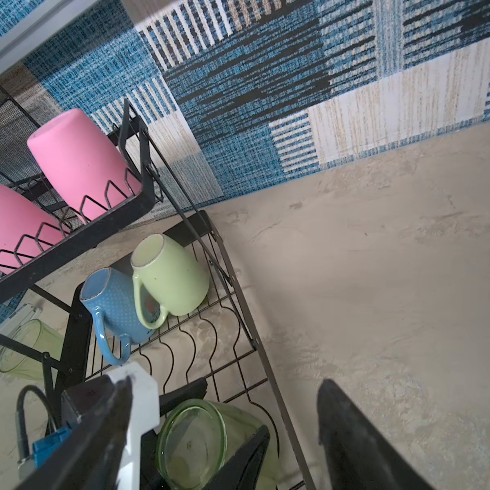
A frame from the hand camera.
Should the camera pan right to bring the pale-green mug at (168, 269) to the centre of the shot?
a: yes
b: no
b
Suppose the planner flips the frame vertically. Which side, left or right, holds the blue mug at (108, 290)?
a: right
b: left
b
